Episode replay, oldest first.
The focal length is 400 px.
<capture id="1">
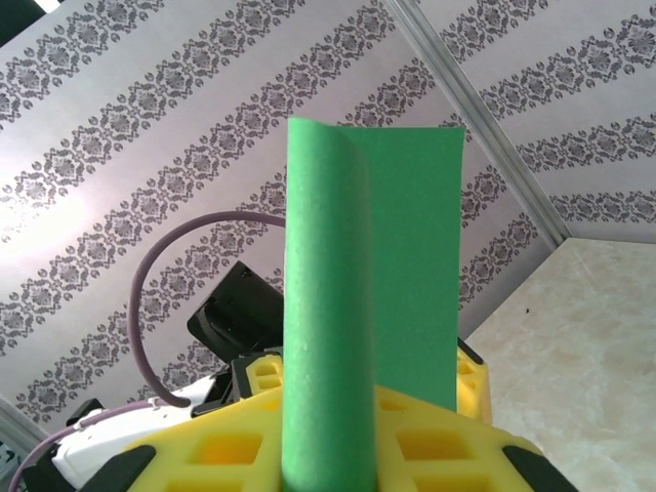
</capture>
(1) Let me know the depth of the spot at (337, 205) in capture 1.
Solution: Approximately 2.6 inches
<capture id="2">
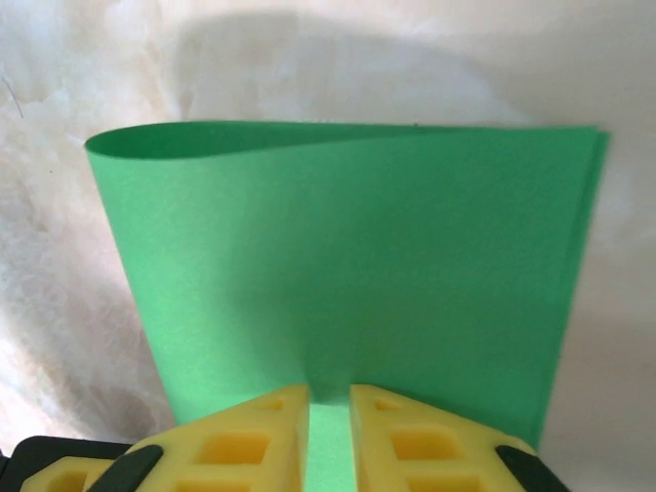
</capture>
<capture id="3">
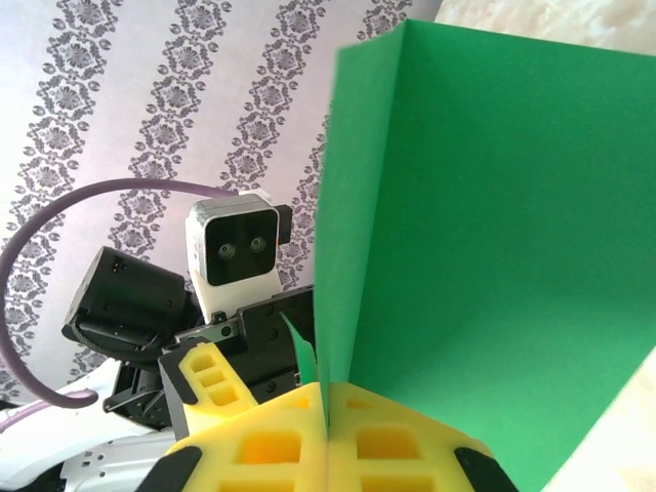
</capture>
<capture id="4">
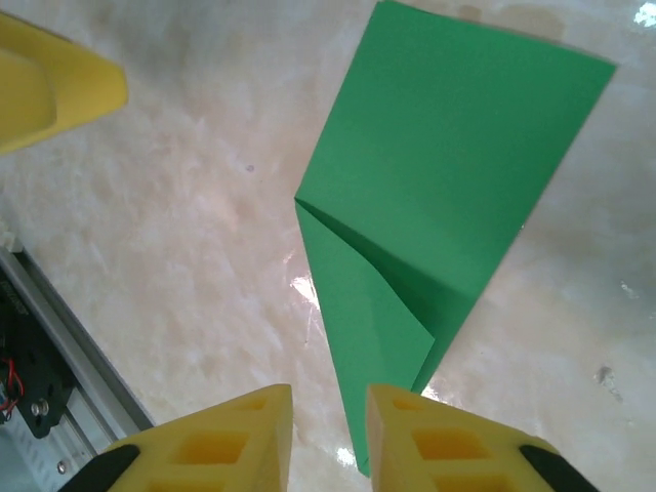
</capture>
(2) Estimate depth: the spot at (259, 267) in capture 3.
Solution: Approximately 8.4 inches
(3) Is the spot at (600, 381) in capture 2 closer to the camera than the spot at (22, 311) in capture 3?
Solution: Yes
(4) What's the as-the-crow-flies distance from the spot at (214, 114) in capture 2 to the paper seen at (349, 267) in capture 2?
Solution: Approximately 1.8 inches
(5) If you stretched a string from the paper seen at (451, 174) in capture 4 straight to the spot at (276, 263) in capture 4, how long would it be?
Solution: Approximately 3.8 inches
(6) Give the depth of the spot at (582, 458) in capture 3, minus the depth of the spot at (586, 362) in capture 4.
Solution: 5.7 inches
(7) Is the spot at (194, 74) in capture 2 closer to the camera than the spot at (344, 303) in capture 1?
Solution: No
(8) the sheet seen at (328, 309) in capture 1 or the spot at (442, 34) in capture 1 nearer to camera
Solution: The sheet seen at (328, 309) in capture 1
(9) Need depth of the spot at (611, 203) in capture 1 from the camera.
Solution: Approximately 28.0 inches
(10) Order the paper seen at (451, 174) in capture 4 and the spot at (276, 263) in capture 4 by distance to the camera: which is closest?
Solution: The paper seen at (451, 174) in capture 4
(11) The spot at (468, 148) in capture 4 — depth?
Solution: Approximately 6.2 inches
